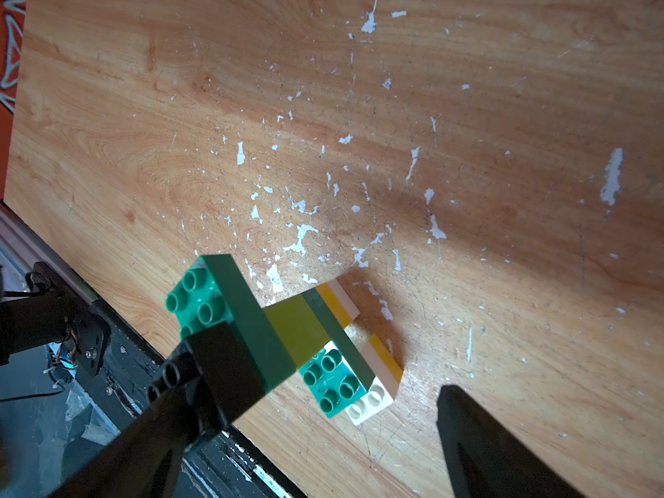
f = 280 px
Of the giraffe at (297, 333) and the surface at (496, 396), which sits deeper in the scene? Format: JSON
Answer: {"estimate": "surface at (496, 396)"}
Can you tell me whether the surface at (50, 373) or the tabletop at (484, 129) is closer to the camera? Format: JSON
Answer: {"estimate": "tabletop at (484, 129)"}
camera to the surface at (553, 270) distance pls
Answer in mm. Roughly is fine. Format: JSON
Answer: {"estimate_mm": 170}
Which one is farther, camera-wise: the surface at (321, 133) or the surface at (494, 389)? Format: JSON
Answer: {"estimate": "surface at (321, 133)"}
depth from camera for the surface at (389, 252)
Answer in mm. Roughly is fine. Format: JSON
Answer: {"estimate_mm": 204}
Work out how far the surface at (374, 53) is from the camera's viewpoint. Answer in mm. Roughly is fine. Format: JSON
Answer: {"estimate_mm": 201}
